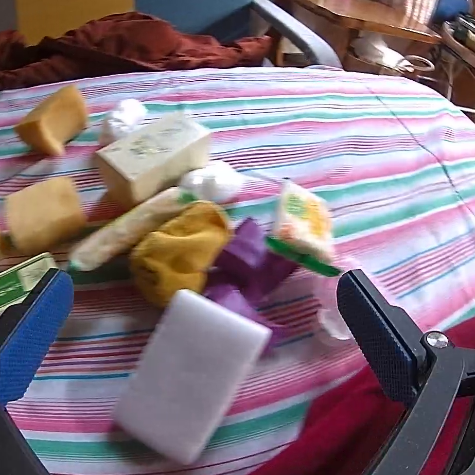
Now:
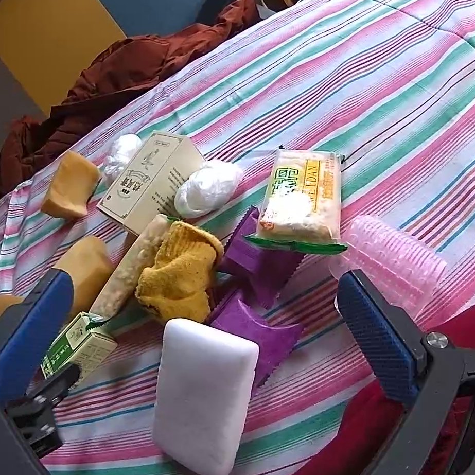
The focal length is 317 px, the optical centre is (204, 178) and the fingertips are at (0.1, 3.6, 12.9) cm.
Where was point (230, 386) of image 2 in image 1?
[239, 365]
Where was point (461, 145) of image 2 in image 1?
[418, 236]
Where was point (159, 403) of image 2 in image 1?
[140, 374]
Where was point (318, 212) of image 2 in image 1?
[322, 239]
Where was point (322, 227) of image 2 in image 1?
[325, 251]
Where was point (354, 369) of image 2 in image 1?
[317, 376]
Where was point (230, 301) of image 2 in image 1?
[222, 290]
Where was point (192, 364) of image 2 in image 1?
[203, 337]
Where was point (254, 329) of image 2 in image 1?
[252, 319]
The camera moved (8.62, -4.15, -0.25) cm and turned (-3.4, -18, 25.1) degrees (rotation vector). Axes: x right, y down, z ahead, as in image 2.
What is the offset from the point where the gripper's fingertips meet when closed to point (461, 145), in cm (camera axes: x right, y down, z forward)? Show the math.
Match in image 1: (418, 236)
Lens distortion: large, but it has little effect on this depth
With the camera's turn undone = (418, 236) rotated by (3.4, 18, -25.1) degrees = (609, 78)
Parallax in x = 609 - 461 = 148 px
Pixels from centre = 609 - 204 = 405 px
Depth = (focal length · move right - pixels from centre · move ahead) / parallax = (317 · 8.62 - 405 · (-0.25)) / 148 = (2732.54 - (-101.25)) / 148 = 2833.79 / 148 = 19.1 cm
Right of the camera ≈ 20.6 cm
Down from the camera ≈ -2.6 cm
Offset = (right, down, depth) - fingertips = (20.6, -2.6, 19.1) - (0.1, 3.6, 12.9) = (20.5, -6.2, 6.2) cm
Would closing now pinch that exact spot? no
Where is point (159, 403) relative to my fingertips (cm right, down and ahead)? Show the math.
Match in image 1: (140, 374)
Lens distortion: too large to triangulate
Depth by eye ≈ 15.4 cm
Right of the camera ≈ -2.7 cm
Down from the camera ≈ 13.6 cm
Offset = (right, down, depth) - fingertips = (-2.7, 13.6, 15.4) - (0.1, 3.6, 12.9) = (-2.8, 10.0, 2.5) cm
Would closing now pinch that exact spot? no
